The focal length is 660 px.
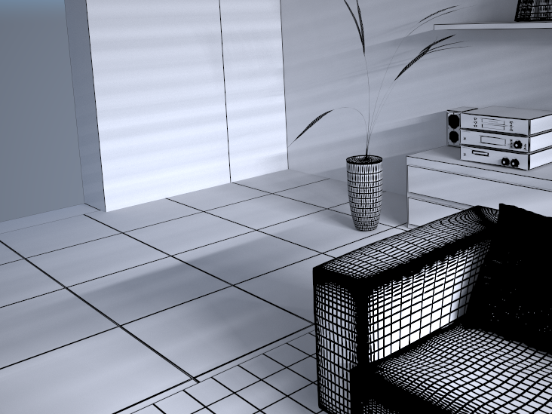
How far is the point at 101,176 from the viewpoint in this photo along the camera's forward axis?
4711mm

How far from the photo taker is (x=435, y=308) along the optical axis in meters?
2.15

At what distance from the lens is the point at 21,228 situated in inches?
177

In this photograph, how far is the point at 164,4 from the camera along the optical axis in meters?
4.72

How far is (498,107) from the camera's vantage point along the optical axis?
3794 mm

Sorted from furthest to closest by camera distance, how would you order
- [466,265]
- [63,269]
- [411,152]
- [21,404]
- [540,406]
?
1. [411,152]
2. [63,269]
3. [21,404]
4. [466,265]
5. [540,406]

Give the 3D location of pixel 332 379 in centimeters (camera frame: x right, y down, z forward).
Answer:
(18, 52, 211)

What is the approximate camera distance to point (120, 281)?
3.52 m

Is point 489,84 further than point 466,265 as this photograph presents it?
Yes

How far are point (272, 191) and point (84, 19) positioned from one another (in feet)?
5.99

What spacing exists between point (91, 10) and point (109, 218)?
1.41 meters

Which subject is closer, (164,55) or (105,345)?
(105,345)

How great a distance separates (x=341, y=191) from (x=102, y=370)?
2675 millimetres

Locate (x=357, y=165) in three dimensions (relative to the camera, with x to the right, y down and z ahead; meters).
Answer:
(0.48, -0.24, 3.89)

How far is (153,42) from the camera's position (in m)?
4.73

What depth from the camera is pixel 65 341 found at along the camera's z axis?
2.93m

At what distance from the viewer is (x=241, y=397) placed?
243cm

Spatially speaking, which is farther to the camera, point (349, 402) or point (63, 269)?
point (63, 269)

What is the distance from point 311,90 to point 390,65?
88 centimetres

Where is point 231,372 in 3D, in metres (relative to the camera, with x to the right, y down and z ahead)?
(-0.16, 0.61, 2.59)

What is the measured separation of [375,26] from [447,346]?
3071 mm

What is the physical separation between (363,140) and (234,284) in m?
2.00

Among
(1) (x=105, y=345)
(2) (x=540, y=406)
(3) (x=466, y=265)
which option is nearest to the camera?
(2) (x=540, y=406)
